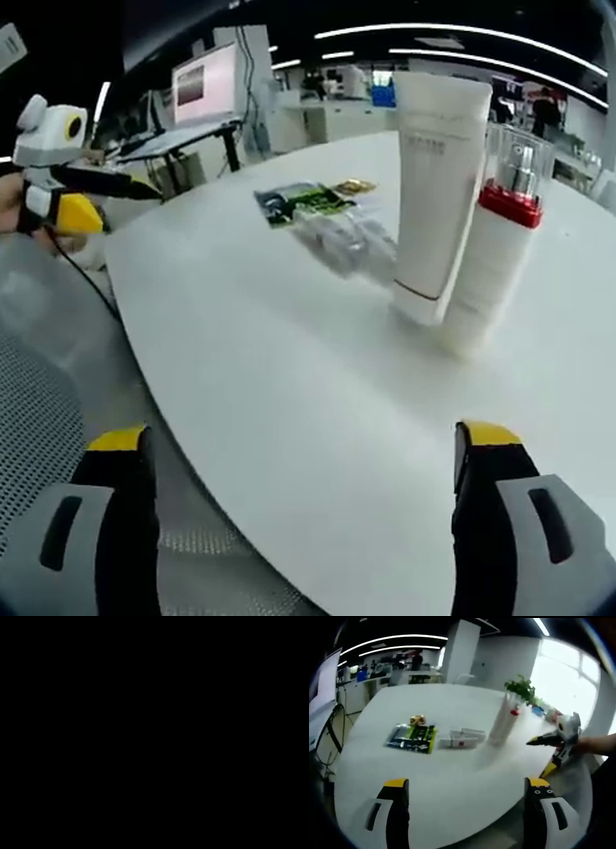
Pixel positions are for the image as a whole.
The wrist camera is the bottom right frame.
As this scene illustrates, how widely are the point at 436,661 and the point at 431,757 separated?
5.734m

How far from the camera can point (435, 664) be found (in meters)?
4.313

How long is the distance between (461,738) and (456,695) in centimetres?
54.1

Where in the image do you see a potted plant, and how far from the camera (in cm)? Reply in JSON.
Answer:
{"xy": [520, 688], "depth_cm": 84.2}

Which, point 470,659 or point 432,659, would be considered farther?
point 432,659

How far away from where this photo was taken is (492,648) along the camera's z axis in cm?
246.1

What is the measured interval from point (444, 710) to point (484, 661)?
3.459 meters

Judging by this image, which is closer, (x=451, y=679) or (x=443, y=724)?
(x=443, y=724)

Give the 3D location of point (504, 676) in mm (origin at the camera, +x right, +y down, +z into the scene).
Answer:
(1167, -1677, 2540)

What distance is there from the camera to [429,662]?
401.8 cm

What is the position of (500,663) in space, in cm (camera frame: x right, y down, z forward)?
(110.2, -214.4, 245.5)

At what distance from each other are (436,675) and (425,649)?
126.25 inches

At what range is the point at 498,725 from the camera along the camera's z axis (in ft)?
1.009

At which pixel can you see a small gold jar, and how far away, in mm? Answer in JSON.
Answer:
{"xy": [417, 719], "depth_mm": 381}

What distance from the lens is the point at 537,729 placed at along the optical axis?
59.3 cm

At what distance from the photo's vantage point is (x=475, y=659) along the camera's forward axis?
3.151 meters

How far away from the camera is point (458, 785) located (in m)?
0.208

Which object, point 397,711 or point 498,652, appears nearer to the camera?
point 397,711

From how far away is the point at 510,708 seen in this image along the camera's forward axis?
289mm
